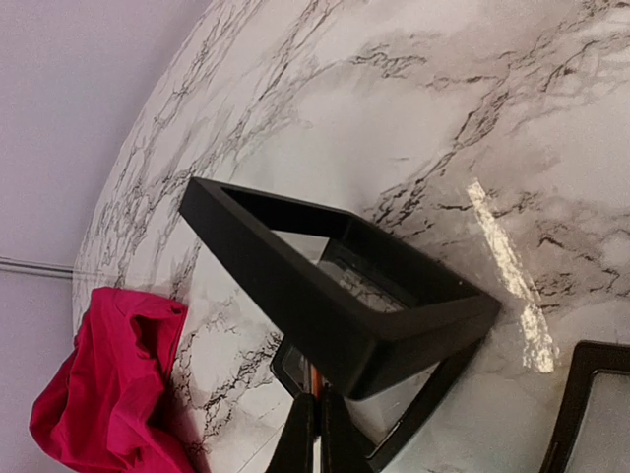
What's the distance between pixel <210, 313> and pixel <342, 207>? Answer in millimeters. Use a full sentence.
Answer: In the real scene, pixel <210, 313> and pixel <342, 207> are separated by 118 mm, point to point.
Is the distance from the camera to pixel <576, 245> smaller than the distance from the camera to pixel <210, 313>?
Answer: Yes
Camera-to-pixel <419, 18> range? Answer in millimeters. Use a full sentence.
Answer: Pixel <419, 18> appears at a camera distance of 126 mm.
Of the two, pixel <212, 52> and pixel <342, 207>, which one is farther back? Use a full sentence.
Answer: Of pixel <212, 52> and pixel <342, 207>, the more distant from the viewpoint is pixel <212, 52>.
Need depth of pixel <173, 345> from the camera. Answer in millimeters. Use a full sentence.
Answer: The camera sees pixel <173, 345> at a depth of 237 mm.
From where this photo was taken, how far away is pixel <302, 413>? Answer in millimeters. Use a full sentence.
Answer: Measured from the camera, pixel <302, 413> is 77 mm away.
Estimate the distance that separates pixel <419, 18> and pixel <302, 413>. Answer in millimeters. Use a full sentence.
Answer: The real-world distance between pixel <419, 18> and pixel <302, 413> is approximately 158 mm.
